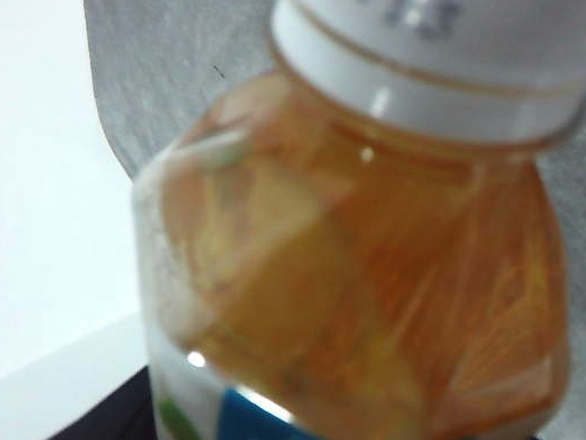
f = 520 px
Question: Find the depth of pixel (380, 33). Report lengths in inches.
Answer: 11.5 in.

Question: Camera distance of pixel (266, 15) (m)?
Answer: 0.339 m.

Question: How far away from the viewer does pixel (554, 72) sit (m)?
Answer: 0.231 m.

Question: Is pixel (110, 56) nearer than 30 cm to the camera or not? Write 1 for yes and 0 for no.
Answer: 0

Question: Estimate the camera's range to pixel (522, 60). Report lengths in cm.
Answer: 24.1 cm.

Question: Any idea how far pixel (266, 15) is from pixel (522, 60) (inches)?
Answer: 6.6 in.

